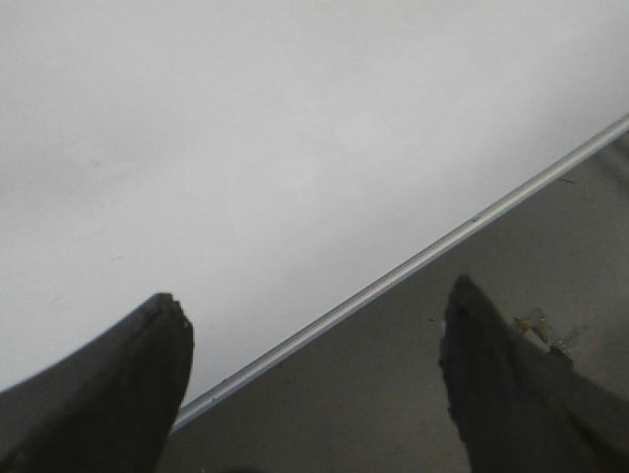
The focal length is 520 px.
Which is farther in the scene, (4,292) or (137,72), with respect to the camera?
(4,292)

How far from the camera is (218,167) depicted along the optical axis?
1.137 feet

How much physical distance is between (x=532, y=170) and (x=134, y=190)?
0.351m

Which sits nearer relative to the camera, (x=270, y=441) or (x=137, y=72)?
(x=137, y=72)

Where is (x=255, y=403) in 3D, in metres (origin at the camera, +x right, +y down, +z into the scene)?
(-0.128, 0.362, 1.163)

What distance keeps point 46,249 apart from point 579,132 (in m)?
0.451

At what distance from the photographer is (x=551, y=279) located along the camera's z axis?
116.5 cm

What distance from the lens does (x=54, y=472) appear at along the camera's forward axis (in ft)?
0.229

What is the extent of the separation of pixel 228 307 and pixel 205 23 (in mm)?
215

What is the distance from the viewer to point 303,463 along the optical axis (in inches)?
43.55

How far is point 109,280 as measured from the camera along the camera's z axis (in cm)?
36.0

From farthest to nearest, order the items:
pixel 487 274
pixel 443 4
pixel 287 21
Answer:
pixel 487 274, pixel 443 4, pixel 287 21

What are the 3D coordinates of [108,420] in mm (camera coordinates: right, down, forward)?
(-32, 28, 83)

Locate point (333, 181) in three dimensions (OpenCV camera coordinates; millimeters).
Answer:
(15, -41, 394)

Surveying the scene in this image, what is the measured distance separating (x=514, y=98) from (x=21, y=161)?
1.179 ft

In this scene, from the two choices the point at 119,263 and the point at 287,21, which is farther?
the point at 119,263

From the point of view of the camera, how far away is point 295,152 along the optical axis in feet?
1.199

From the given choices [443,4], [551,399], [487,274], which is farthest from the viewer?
[487,274]

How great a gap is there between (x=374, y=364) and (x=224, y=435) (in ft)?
1.164

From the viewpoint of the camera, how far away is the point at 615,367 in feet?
3.559

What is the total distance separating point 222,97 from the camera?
0.321 m

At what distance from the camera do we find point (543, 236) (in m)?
1.200

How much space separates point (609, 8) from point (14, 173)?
0.449m
